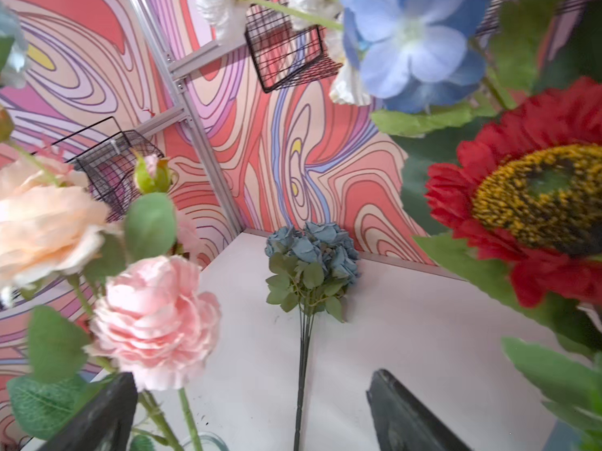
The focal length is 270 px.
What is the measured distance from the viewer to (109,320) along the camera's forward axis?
12.6cm

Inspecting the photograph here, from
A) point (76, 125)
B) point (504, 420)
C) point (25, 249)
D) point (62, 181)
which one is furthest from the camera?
point (76, 125)

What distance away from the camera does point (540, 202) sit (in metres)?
0.138

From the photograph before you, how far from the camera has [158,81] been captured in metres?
0.642

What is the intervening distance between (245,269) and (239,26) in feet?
1.790

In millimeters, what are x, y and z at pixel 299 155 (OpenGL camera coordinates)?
(-10, 147, -621)

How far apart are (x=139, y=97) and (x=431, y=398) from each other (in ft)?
2.582

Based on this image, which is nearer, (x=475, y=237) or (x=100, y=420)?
(x=100, y=420)

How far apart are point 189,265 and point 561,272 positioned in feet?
0.548

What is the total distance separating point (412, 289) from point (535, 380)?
0.409 metres

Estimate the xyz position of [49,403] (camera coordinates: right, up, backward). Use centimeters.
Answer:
(-16.2, -10.8, -14.6)

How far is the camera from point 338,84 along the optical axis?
0.246m

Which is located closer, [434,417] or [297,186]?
[434,417]

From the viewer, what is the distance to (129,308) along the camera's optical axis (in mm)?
128

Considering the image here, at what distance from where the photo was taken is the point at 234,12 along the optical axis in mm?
218

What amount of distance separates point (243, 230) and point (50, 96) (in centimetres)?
58.7

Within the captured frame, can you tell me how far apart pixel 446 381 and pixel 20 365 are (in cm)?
77.9

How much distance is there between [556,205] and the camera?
0.440ft

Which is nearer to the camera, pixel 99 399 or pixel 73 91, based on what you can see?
pixel 99 399

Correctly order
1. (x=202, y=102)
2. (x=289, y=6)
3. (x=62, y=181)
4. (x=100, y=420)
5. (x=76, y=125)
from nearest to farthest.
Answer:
(x=100, y=420) → (x=62, y=181) → (x=289, y=6) → (x=76, y=125) → (x=202, y=102)

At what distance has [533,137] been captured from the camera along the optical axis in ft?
0.511

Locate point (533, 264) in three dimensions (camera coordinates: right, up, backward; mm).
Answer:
(92, -15, -130)

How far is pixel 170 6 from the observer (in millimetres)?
565
